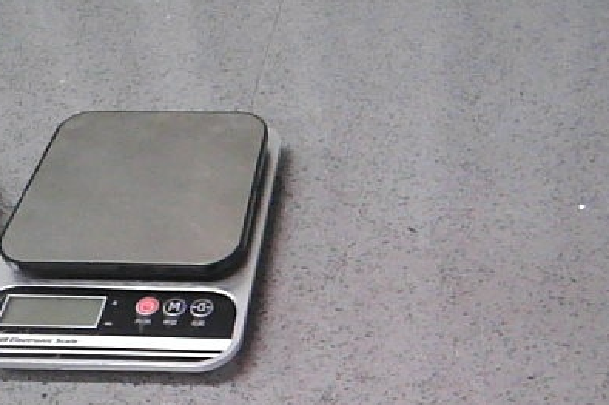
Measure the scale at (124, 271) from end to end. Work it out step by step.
Physical size ~ 14.3 cm
Edges: (1, 237), (261, 243)
Apparent size = sqrt((261 - 1)**2 + (243 - 237)**2) = 260 px
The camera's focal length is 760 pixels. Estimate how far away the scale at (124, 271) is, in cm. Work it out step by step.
Depth = focal length * physical size / apparent size = 760 * 14.3 / 260 = 41.8 cm
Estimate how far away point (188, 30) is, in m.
0.651
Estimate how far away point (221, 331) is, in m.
0.389
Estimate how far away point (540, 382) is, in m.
0.387
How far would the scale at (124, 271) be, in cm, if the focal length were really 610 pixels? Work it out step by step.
Depth = focal length * physical size / apparent size = 610 * 14.3 / 260 = 33.5 cm
